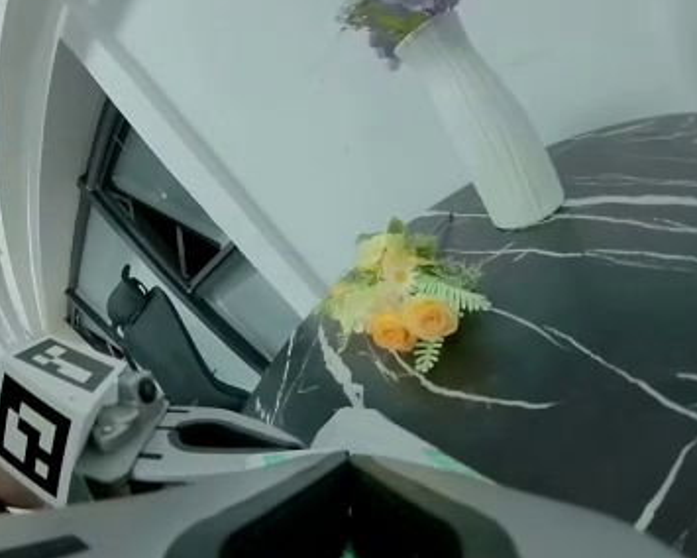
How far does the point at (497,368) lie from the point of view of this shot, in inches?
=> 7.6 in.
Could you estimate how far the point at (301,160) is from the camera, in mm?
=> 666 mm.
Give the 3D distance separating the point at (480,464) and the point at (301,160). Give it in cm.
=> 67.2 cm.
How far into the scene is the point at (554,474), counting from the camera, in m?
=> 0.112 m.
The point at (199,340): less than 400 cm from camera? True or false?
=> True.
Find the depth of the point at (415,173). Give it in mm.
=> 602 mm.
